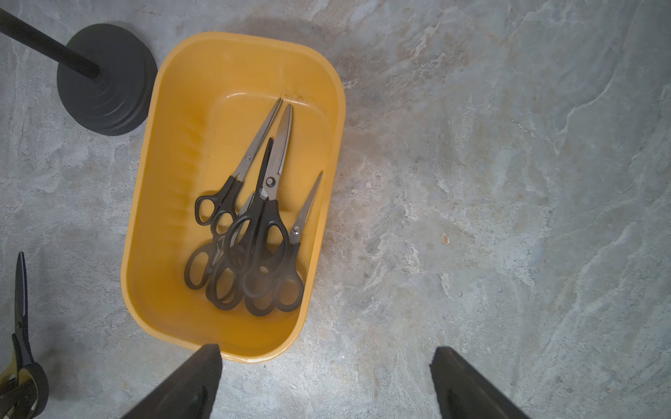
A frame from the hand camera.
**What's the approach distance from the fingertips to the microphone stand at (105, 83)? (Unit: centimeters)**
about 23.4 centimeters

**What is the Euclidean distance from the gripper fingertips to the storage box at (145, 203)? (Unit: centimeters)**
about 21.4 centimeters

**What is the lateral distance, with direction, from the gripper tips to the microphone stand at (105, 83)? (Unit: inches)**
9.7 inches to the left

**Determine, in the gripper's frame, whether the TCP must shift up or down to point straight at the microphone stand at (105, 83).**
up

